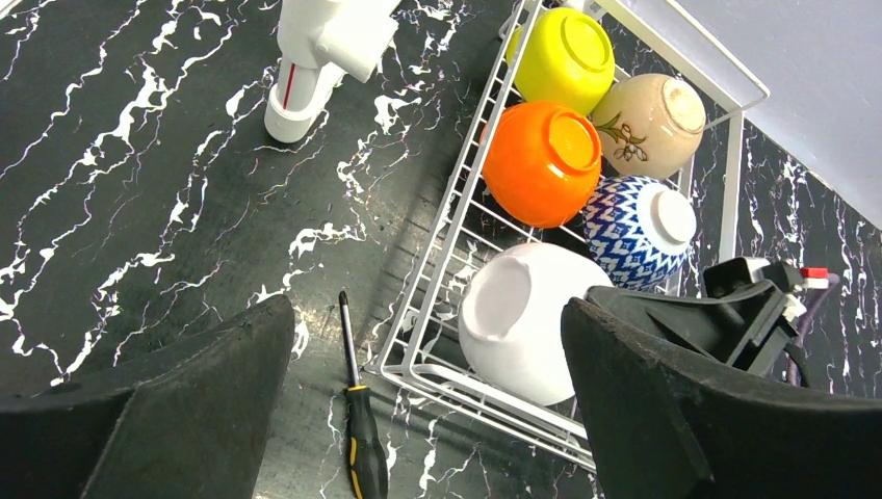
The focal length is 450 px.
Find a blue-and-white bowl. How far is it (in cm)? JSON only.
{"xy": [638, 213], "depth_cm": 39.3}
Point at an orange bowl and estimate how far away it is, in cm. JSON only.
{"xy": [540, 171], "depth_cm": 35.5}
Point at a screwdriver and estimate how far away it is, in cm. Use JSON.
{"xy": [368, 472], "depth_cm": 31.0}
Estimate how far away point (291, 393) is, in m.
0.32
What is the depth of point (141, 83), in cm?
33.1
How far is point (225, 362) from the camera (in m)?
0.10
